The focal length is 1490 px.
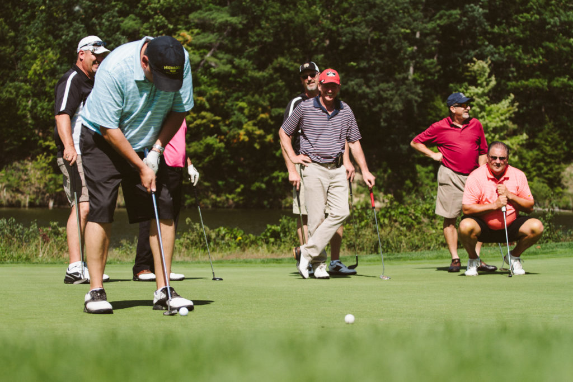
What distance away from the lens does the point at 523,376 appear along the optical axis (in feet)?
16.8

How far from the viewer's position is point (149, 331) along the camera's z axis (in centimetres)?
732

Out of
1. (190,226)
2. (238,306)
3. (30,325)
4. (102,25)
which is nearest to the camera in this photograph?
(30,325)

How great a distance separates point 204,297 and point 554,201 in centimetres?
2097

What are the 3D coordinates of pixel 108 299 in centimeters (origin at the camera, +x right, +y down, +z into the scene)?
(-127, 78, 1065)

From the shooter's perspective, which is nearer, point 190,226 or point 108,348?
point 108,348

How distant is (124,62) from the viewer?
8.87 m

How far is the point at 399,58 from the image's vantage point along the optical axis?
7950 centimetres

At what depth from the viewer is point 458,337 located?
21.5ft

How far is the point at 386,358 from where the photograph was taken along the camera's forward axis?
564 centimetres

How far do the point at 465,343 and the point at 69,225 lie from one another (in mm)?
8641

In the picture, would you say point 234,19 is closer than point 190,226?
No

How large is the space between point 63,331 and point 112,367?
6.48 ft

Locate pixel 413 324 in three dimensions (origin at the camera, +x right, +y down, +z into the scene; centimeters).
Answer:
(66, 69, 771)

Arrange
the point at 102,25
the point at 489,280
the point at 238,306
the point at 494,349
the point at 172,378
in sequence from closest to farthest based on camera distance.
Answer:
the point at 172,378
the point at 494,349
the point at 238,306
the point at 489,280
the point at 102,25

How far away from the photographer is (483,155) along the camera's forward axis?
58.4ft

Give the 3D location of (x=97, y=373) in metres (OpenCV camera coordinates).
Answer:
(-0.66, 0.64, 5.21)

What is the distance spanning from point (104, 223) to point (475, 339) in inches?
141

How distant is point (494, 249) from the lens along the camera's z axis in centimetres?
2250

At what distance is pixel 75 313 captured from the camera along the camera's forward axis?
8.94m

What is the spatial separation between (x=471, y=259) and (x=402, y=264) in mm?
4560

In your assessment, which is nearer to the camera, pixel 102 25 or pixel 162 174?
pixel 162 174

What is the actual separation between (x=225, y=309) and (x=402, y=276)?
5962 mm
